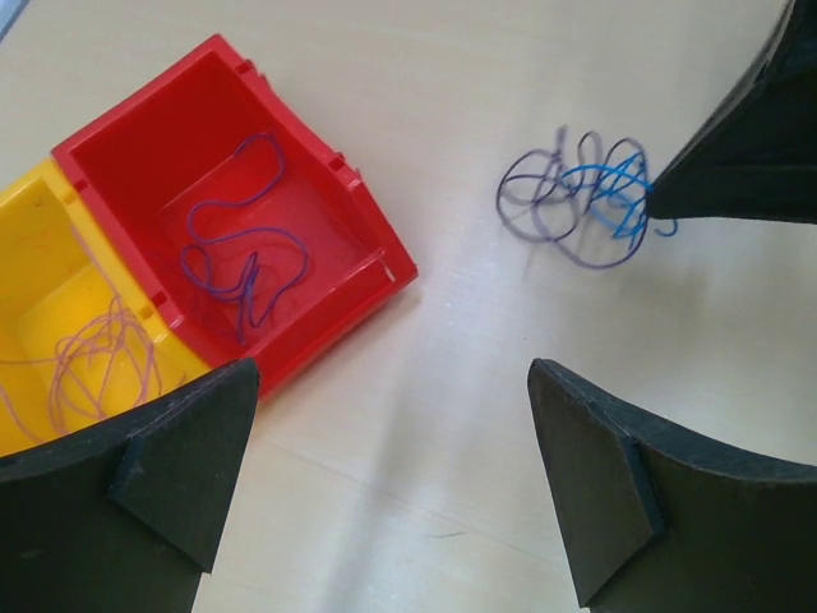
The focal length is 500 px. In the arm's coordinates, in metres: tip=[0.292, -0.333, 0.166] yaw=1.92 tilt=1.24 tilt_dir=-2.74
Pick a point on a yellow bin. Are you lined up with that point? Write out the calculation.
Yellow bin: at (89, 354)
Where the gripper would land, going straight down: (440, 428)
Gap right in the image ≈ -0.229 m
Gap up in the image ≈ 0.050 m
Image right, in the arm's axes = (cos(yaw), sin(yaw)) = (cos(1.92), sin(1.92)) = (-0.342, 0.940)
Image up, in the arm's axes = (-sin(yaw), cos(yaw)) = (-0.940, -0.342)
Move = gap right × image right + gap up × image up = -0.229 × (-0.342, 0.940) + 0.050 × (-0.940, -0.342) = (0.031, -0.232) m
New position = tip + move = (0.292, -0.333) + (0.031, -0.232) = (0.323, -0.565) m
Distance to move = √(0.031² + (-0.232)²) = 0.234 m
Lined up (within 0.02 m)? 0.234 ≥ 0.02, so no
